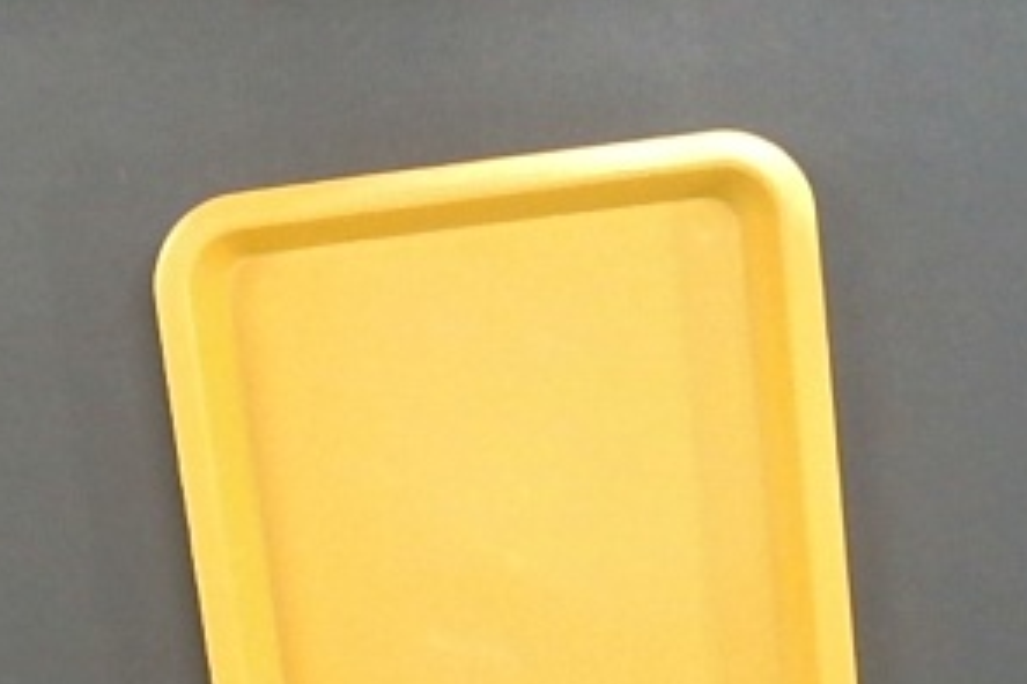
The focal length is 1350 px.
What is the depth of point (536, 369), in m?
0.566
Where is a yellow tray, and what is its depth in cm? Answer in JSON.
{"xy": [504, 404], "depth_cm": 56.8}
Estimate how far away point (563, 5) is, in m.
0.549
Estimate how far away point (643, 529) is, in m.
0.573
